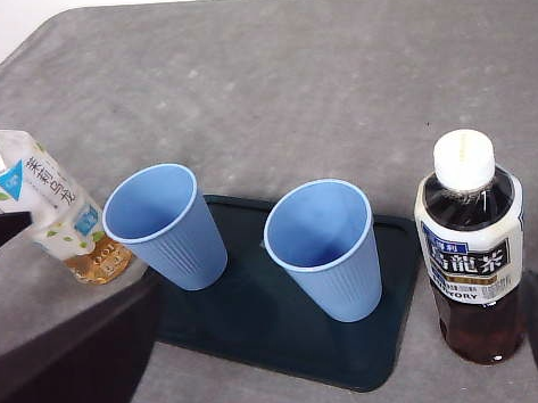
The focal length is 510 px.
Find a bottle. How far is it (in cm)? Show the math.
Position in the image: (470, 221)
Endpoints: (422, 247), (522, 246)
Span in the image = √((522 − 422)² + (247 − 246)²) = 100 px
True span ≈ 5.6 cm
Distance = focal length × true span / span in the image = 510 × 5.6 / 100 = 28.6 cm
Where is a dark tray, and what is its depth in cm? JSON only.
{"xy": [253, 318], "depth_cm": 45.4}
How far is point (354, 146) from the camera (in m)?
0.570
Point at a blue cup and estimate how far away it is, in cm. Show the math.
Position in the image: (156, 213)
Endpoints: (122, 183), (227, 259)
Span in the image = √((227 − 122)² + (259 − 183)²) = 130 px
True span ≈ 11.8 cm
Distance = focal length × true span / span in the image = 510 × 11.8 / 130 = 46.3 cm
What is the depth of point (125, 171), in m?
0.627
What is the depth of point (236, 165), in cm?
59.1
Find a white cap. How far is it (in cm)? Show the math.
Position in the image: (464, 150)
Endpoints: (461, 130), (467, 190)
Span in the image = √((467 − 461)² + (190 − 130)²) = 60 px
True span ≈ 3.2 cm
Distance = focal length × true span / span in the image = 510 × 3.2 / 60 = 27.2 cm
